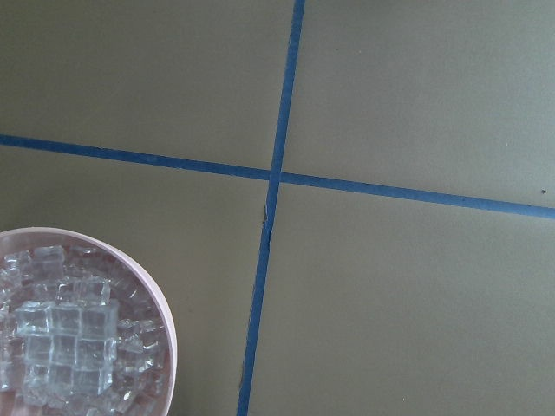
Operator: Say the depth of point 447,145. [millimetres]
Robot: About 393 mm from the camera.
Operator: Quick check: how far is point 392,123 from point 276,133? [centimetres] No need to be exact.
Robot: Looks like 11 cm.
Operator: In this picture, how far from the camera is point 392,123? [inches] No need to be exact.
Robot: Its depth is about 15 in.
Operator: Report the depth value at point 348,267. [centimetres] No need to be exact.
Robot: 39 cm or so.
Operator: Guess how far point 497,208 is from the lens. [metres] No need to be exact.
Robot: 0.39 m.
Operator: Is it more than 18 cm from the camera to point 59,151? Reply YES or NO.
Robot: YES
